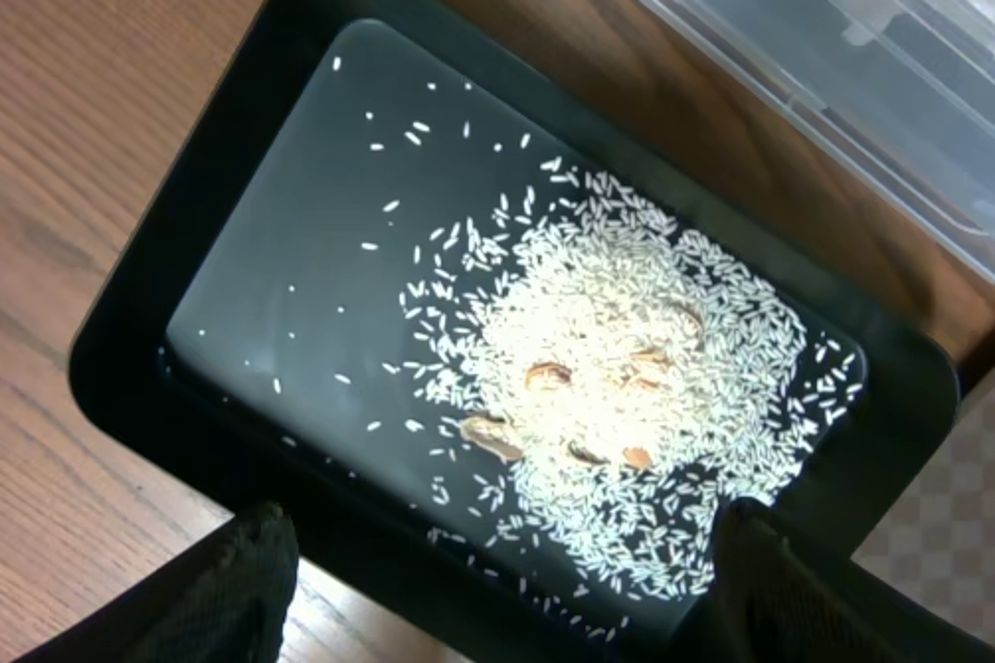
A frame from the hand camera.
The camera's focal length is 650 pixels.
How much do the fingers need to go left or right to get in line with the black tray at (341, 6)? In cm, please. 6 left
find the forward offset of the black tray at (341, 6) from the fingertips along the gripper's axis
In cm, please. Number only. 19
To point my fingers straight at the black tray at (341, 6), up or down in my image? up
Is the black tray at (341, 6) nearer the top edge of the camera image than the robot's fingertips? yes
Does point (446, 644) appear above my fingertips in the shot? no
